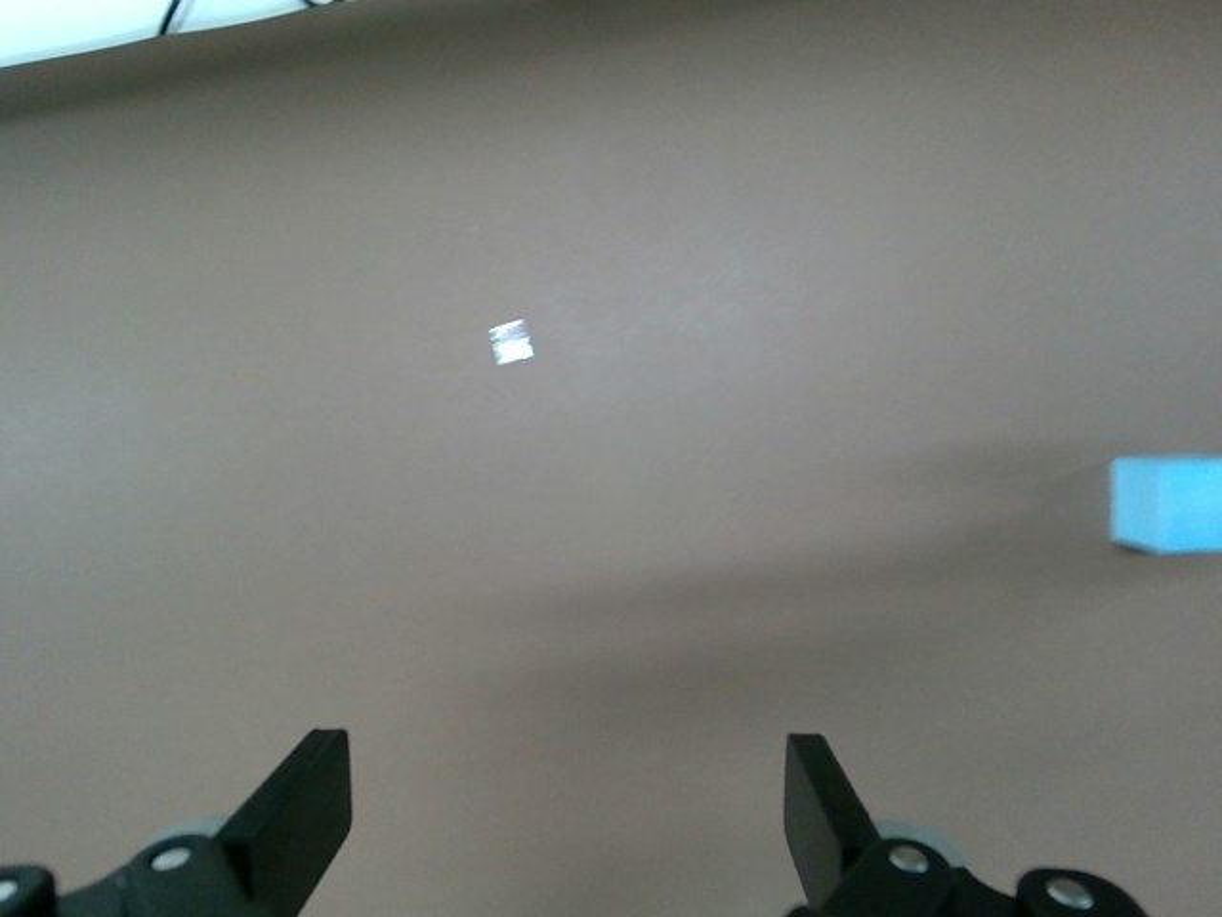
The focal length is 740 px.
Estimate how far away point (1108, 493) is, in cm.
55.1
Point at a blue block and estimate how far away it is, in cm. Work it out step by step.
Location: (1165, 495)
Edges: (1166, 457), (1166, 553)
Span in the image = 553 - 457 = 96 px
Actual span ≈ 6.6 cm
Depth = focal length × actual span / span in the image = 740 × 6.6 / 96 = 50.9 cm
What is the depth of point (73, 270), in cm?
60.1
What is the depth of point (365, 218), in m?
0.58
